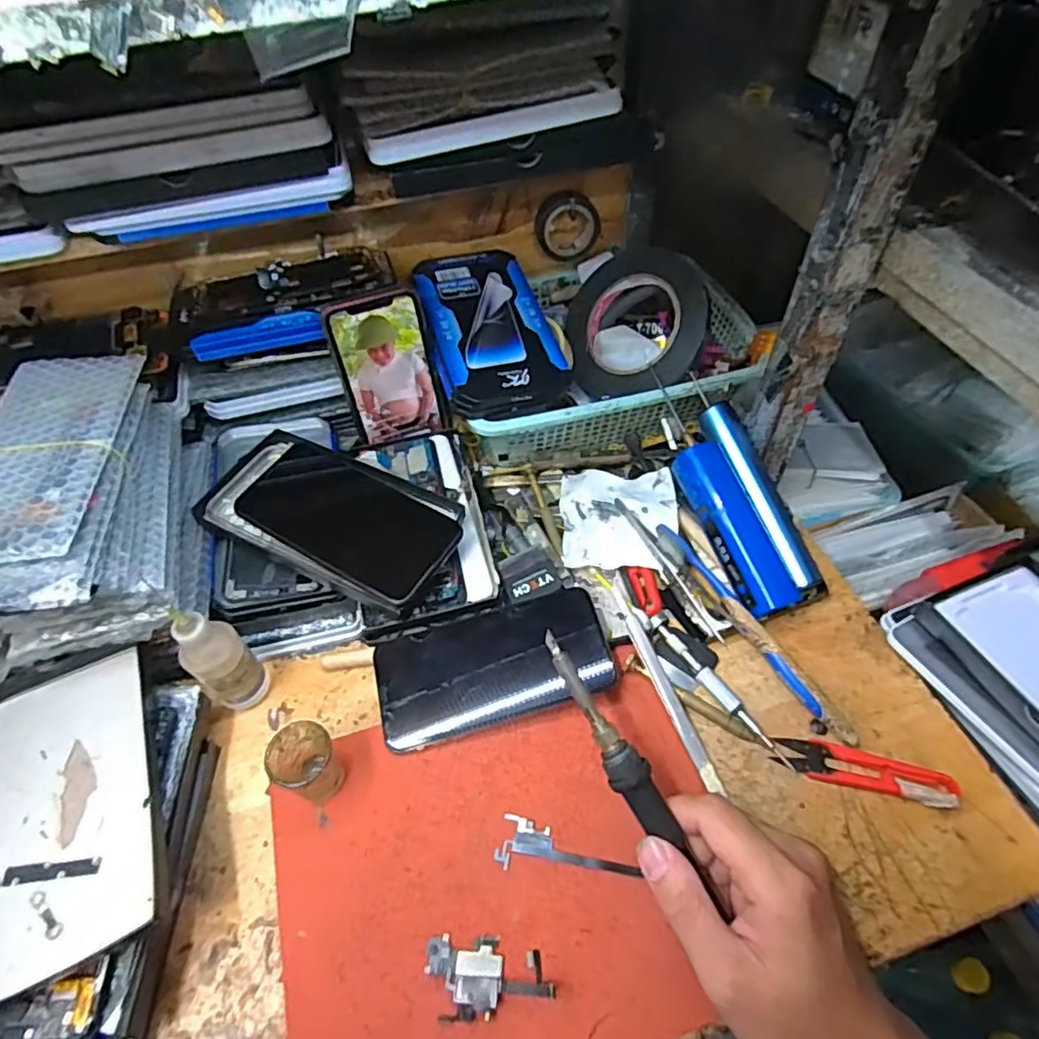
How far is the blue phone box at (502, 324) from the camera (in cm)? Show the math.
Edges: (473, 254), (519, 416)
Physical size ≈ 14.4 cm
Size in pixels = √((519 - 473)² + (416 - 254)²) = 168 px
Focal length ≈ 620 px
Distance = focal length × physical size / size in pixels = 620 × 14.4 / 168 = 53.1 cm
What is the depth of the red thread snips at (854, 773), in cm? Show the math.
Edges: (773, 749), (960, 796)
Physical size ≈ 11.9 cm
Size in pixels = √((960 - 773)² + (796 - 749)²) = 193 px
Distance = focal length × physical size / size in pixels = 620 × 11.9 / 193 = 38.2 cm
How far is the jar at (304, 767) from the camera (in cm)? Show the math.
Edges: (310, 720), (310, 801)
Physical size ≈ 5.0 cm
Size in pixels = 801 - 720 = 81 px
Distance = focal length × physical size / size in pixels = 620 × 5.0 / 81 = 38.3 cm
